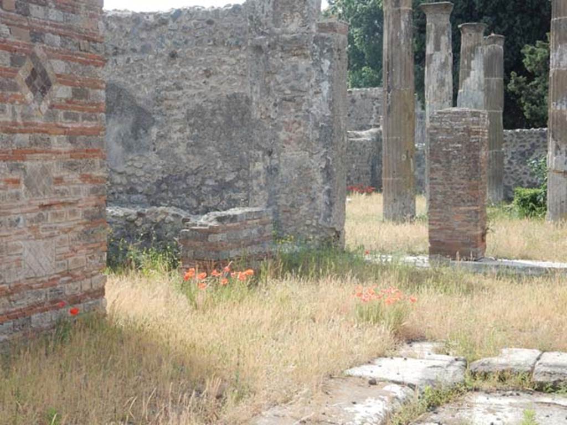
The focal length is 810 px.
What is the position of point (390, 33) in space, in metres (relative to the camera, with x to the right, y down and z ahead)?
(2.00, -3.36, 15.11)

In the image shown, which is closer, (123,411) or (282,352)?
(123,411)

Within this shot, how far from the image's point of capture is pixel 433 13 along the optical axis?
1641 cm

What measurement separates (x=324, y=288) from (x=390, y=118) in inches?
323

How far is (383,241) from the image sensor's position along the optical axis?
1166 cm

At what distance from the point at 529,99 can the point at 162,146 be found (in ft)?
50.8

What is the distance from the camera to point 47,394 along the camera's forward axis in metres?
4.23

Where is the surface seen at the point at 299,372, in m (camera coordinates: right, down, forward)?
(0.10, 0.97, 4.90)

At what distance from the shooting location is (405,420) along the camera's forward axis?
14.6 feet

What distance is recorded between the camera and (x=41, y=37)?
209 inches

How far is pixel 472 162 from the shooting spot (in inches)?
390

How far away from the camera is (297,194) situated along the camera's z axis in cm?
1016

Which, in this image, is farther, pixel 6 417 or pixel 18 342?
pixel 18 342

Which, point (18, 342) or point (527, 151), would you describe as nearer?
point (18, 342)

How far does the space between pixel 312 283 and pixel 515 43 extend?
751 inches

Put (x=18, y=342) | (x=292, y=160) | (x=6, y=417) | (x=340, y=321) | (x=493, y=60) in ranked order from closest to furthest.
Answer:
(x=6, y=417), (x=18, y=342), (x=340, y=321), (x=292, y=160), (x=493, y=60)

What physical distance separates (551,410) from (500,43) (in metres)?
16.3

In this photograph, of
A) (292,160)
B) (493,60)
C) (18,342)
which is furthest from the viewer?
(493,60)

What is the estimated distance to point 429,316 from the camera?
6.68 metres

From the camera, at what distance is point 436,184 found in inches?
399

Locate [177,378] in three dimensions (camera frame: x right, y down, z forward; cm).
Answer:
(-62, 98, 474)

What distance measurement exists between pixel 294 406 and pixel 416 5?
75.0ft

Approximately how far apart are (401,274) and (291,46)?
338 cm
